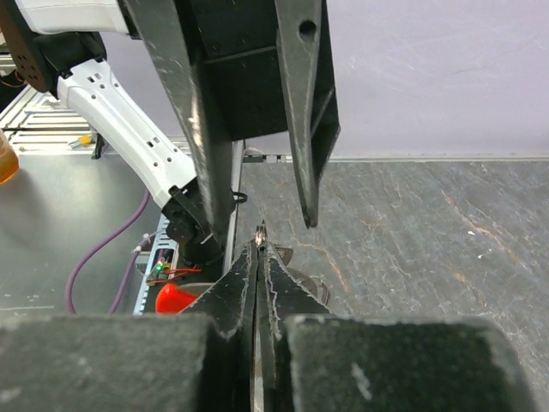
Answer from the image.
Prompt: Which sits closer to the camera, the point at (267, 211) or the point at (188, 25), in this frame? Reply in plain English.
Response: Weighing the point at (267, 211) against the point at (188, 25) for camera distance, the nearer is the point at (188, 25).

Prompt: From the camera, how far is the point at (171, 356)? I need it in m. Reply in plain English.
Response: From where the picture was taken, the point at (171, 356) is about 0.031 m away.

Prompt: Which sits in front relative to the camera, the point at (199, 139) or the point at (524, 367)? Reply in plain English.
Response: Of the point at (199, 139) and the point at (524, 367), the shallower in depth is the point at (199, 139).

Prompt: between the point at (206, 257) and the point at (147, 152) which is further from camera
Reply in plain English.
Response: Comparing how far the point at (206, 257) and the point at (147, 152) are from the camera, the farther is the point at (206, 257).

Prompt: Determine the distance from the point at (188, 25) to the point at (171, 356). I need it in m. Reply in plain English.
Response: The 3D distance between the point at (188, 25) and the point at (171, 356) comes to 0.164 m.

